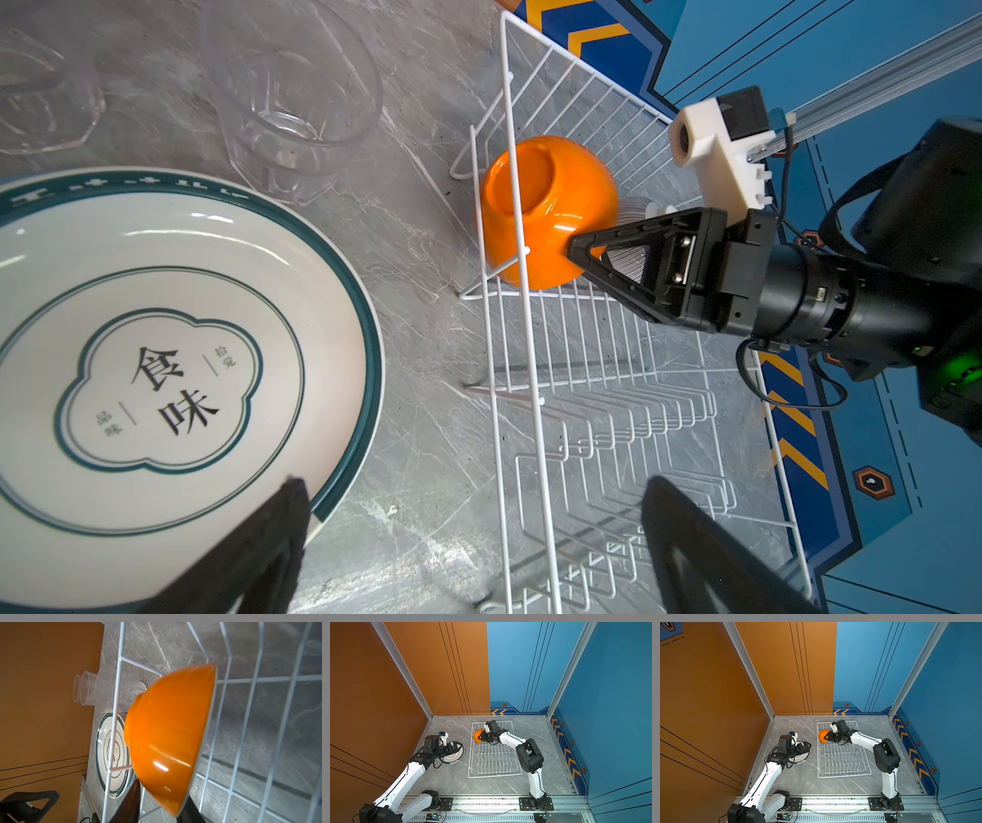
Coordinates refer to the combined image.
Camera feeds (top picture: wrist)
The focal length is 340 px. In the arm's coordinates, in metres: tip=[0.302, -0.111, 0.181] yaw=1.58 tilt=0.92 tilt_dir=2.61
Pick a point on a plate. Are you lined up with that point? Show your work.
Plate: pixel (160, 254)
Where the gripper would land if it went straight down: (350, 453)
Gap right in the picture ≈ -0.100 m
Gap up in the picture ≈ 0.095 m
Picture right, in the arm's axes = (cos(yaw), sin(yaw)) = (cos(1.58), sin(1.58)) = (-0.009, 1.000)
Picture up, in the arm's axes = (-sin(yaw), cos(yaw)) = (-1.000, -0.009)
Move = gap right * picture right + gap up * picture up = -0.100 * (-0.009, 1.000) + 0.095 * (-1.000, -0.009) = (-0.094, -0.101) m
New position = tip + move = (0.302, -0.111) + (-0.094, -0.101) = (0.208, -0.212) m
Distance to move = sqrt((-0.094)^2 + (-0.101)^2) = 0.138 m
Lined up (within 0.02 m)? 0.138 >= 0.02, so no
